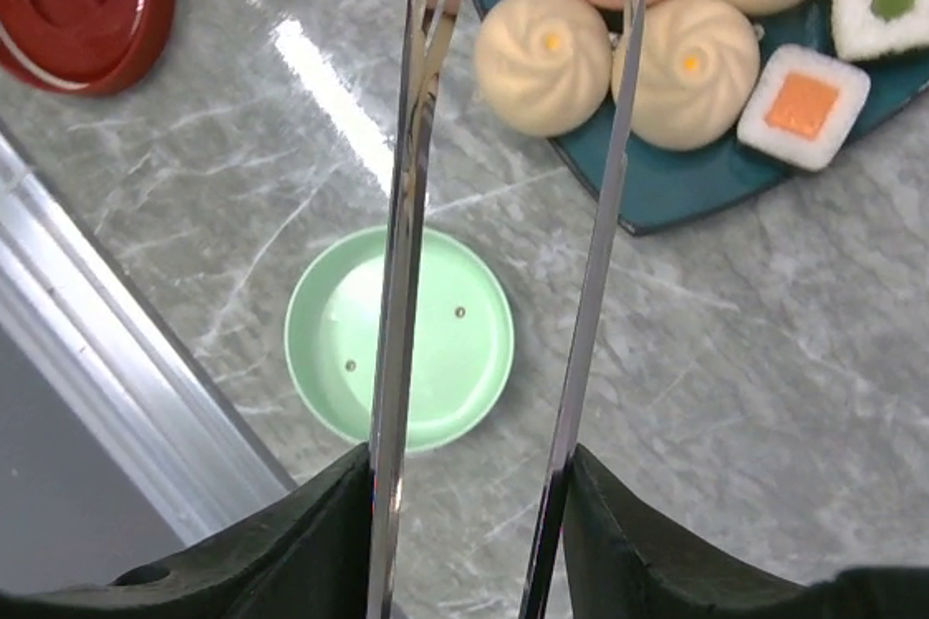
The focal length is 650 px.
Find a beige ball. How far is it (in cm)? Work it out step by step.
Pixel: (543, 52)
Edge pixels: (474, 61), (610, 61)
Apparent size = 610 - 474 = 136 px
Actual size ≈ 5.6 cm
Distance from the camera = focal length · actual size / apparent size = 650 · 5.6 / 136 = 26.8 cm
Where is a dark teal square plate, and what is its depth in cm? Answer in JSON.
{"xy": [673, 187], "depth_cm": 28.9}
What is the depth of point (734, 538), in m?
0.351
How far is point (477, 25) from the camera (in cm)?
30.4
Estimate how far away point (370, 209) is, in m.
0.340
